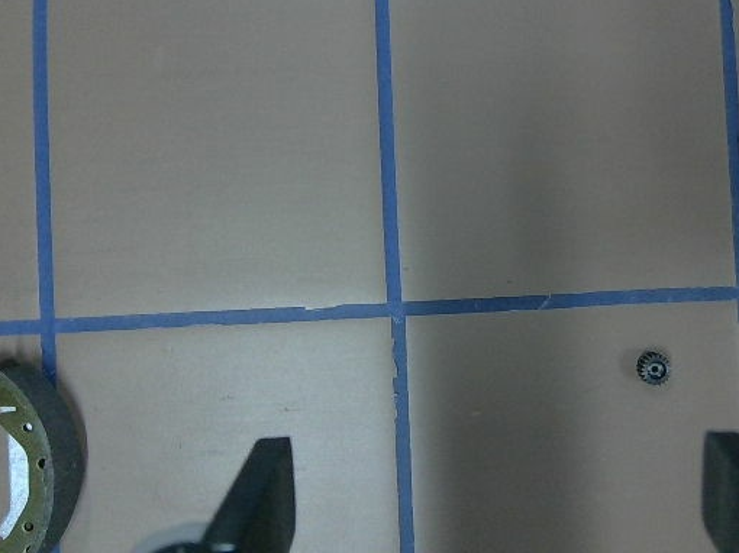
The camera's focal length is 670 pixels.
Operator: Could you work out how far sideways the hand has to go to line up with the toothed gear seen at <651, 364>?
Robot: 13.0 centimeters right.
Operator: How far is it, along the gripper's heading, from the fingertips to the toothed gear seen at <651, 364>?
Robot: 29.7 centimeters.
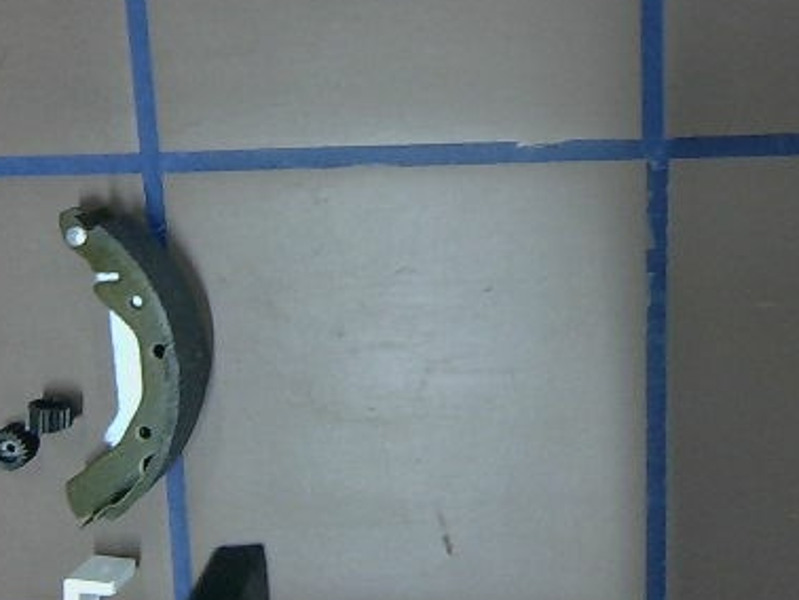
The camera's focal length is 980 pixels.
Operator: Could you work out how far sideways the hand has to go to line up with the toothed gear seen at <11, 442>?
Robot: 25.4 centimeters left.
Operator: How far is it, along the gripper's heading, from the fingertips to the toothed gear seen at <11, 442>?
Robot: 32.4 centimeters.
